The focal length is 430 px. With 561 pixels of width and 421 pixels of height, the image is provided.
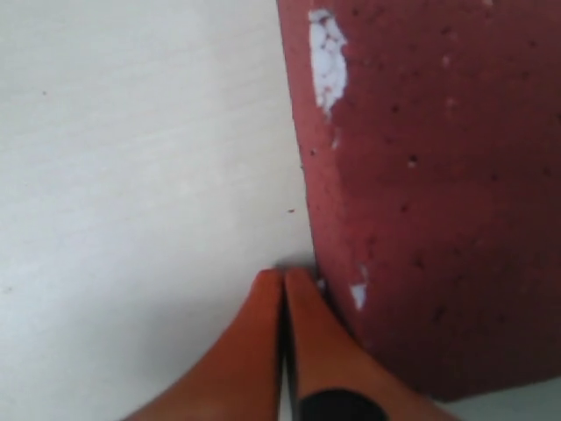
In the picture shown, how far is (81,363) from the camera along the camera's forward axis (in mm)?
121

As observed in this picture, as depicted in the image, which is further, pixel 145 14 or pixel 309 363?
pixel 145 14

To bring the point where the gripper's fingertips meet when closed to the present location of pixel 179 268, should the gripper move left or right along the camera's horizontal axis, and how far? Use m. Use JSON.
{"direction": "left", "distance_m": 0.030}

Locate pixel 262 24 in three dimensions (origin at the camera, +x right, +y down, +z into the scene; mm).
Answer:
(-5, -47, 122)

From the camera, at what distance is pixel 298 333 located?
0.083 m

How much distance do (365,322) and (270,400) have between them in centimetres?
2.3

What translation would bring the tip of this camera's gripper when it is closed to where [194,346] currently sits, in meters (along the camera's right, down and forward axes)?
(-0.026, 0.013, 0.004)

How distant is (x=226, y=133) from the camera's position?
12.3 centimetres

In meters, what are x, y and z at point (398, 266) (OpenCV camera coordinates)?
(0.021, 0.013, 0.076)

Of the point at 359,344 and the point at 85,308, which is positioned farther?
the point at 85,308

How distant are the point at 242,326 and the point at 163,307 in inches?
1.77

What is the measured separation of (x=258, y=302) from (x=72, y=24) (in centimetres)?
8.9

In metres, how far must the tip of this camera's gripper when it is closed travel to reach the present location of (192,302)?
0.027

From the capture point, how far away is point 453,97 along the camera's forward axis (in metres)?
0.074

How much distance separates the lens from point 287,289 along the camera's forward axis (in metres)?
0.102

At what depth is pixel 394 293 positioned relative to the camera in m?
0.076

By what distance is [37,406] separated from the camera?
120 mm

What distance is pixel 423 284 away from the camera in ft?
0.252

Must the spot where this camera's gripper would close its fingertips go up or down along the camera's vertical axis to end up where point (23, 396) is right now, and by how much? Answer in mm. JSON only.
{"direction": "down", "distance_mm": 25}

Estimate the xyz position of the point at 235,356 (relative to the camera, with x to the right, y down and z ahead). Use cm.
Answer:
(-0.8, 2.9, 7.6)

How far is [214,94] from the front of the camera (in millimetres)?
122

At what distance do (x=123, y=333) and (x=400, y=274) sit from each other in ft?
0.273

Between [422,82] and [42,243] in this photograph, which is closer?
[422,82]

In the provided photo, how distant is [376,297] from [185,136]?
0.072 meters

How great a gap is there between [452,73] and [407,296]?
39 mm
